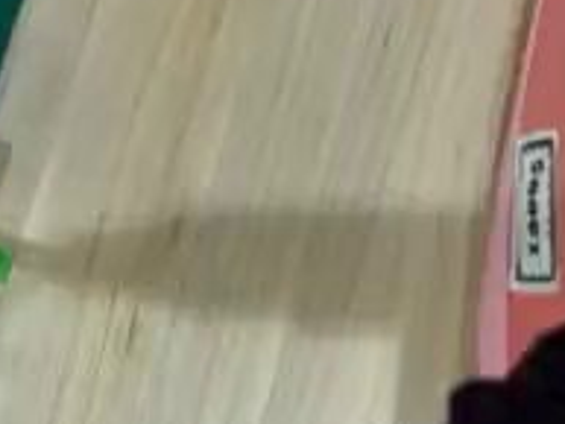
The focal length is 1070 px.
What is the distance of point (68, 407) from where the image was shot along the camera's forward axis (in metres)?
0.294

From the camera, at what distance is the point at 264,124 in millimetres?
297

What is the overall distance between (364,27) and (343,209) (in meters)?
0.051

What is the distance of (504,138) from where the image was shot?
0.946ft

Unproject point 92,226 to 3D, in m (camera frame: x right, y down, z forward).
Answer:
(-0.051, 0.004, 0.299)

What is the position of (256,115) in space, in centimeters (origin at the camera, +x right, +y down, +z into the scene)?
(-0.6, -2.6, 29.7)

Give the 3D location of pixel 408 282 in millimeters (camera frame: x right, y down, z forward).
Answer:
(34, 19, 286)

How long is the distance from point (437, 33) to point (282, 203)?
63 millimetres

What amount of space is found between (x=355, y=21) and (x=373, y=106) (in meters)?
0.024

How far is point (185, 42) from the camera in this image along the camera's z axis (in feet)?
0.992

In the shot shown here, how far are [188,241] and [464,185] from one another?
76mm

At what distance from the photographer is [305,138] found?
0.295 meters

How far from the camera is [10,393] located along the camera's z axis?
0.296m

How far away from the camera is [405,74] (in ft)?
0.963

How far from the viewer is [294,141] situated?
29.5cm

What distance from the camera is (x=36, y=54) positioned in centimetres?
30.7
